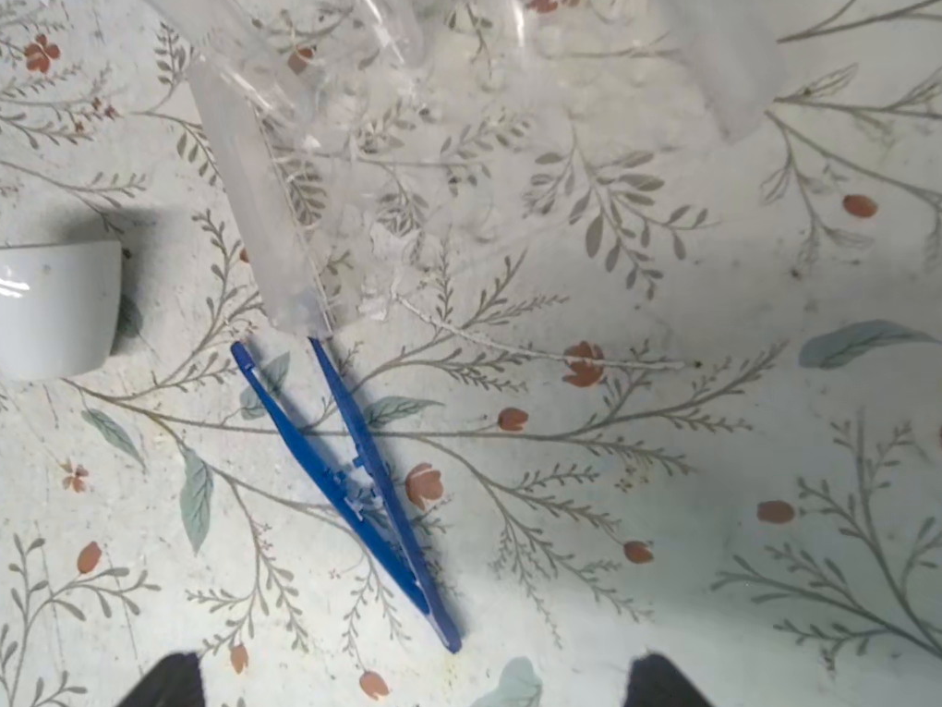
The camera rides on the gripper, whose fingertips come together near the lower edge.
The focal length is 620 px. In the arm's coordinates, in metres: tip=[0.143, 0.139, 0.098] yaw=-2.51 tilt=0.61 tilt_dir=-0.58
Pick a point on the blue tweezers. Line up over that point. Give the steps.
Blue tweezers: pixel (407, 571)
Where the gripper would land: (482, 553)
Offset right in the picture ≈ -0.022 m
Offset up in the picture ≈ -0.005 m
Picture right, in the arm's axes = (cos(yaw), sin(yaw)) = (cos(-2.51), sin(-2.51)) = (-0.807, -0.590)
Picture up, in the arm's axes = (-sin(yaw), cos(yaw)) = (0.590, -0.807)
Move = offset right × picture right + offset up × picture up = -0.022 × (-0.807, -0.590) + (-0.005) × (0.590, -0.807) = (0.015, 0.017) m
Goal = tip + move = (0.143, 0.139) + (0.015, 0.017) = (0.158, 0.156) m
Distance to move = √(0.015² + 0.017²) = 0.023 m
Lined up before moving (within 0.02 m)? 0.023 ≥ 0.02, so no
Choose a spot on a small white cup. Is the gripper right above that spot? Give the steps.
Small white cup: pixel (44, 294)
Where the gripper would land: (482, 553)
Offset right in the picture ≈ -0.120 m
Offset up in the picture ≈ 0.070 m
Picture right, in the arm's axes = (cos(yaw), sin(yaw)) = (cos(-2.51), sin(-2.51)) = (-0.807, -0.590)
Picture up, in the arm's axes = (-sin(yaw), cos(yaw)) = (0.590, -0.807)
Move = offset right × picture right + offset up × picture up = -0.120 × (-0.807, -0.590) + 0.070 × (0.590, -0.807) = (0.138, 0.014) m
Goal = tip + move = (0.143, 0.139) + (0.138, 0.014) = (0.281, 0.153) m
Distance to move = √(0.138² + 0.014²) = 0.139 m
Lined up (within 0.02 m)? 0.139 ≥ 0.02, so no
